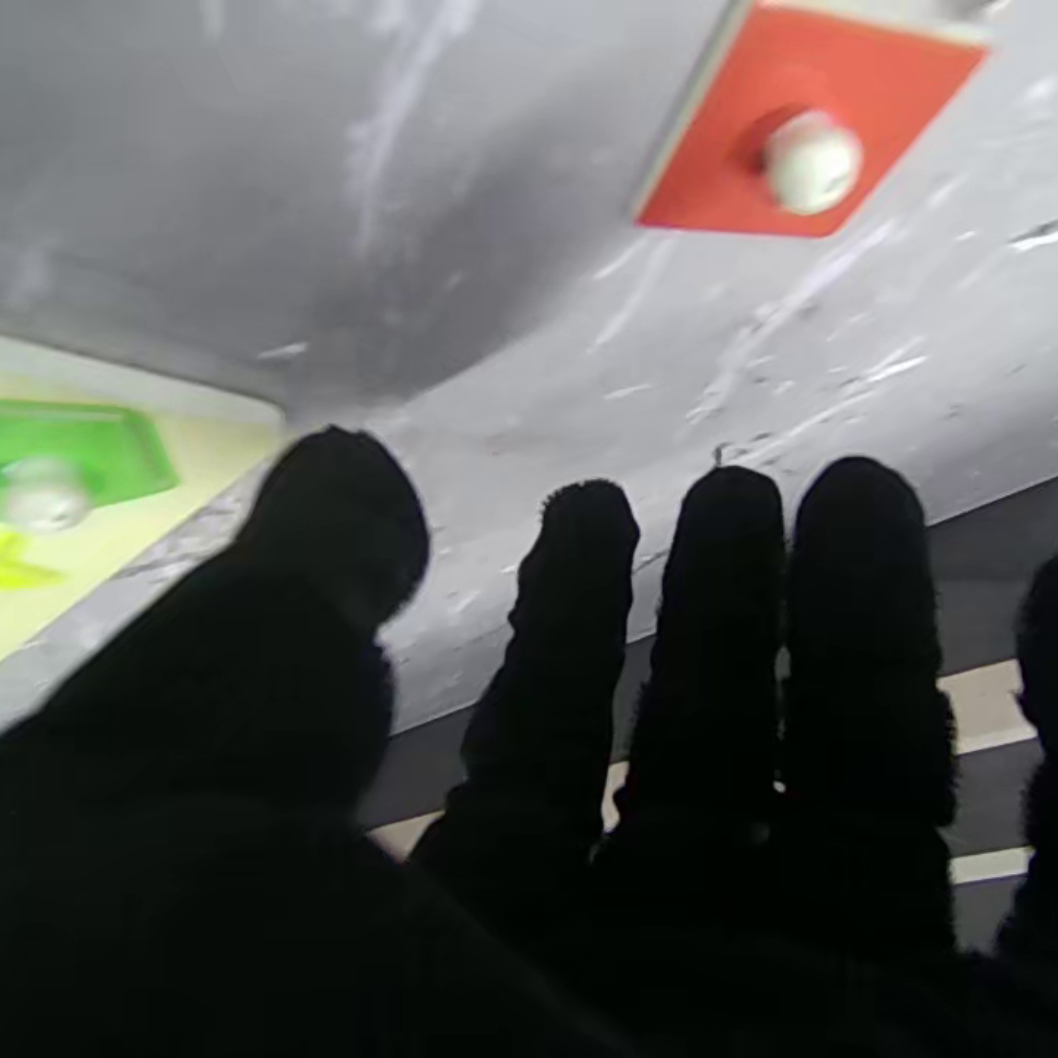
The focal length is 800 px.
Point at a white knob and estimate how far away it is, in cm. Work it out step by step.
Position in the image: (810, 152)
Endpoints: (792, 119), (835, 204)
Span in the image = √((835 - 792)² + (204 - 119)²) = 95 px
Physical span ≈ 1.4 cm
Distance from the camera = focal length × physical span / span in the image = 800 × 1.4 / 95 = 11.8 cm
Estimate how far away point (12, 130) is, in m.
0.09
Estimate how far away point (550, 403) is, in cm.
18.5
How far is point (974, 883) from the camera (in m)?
0.41
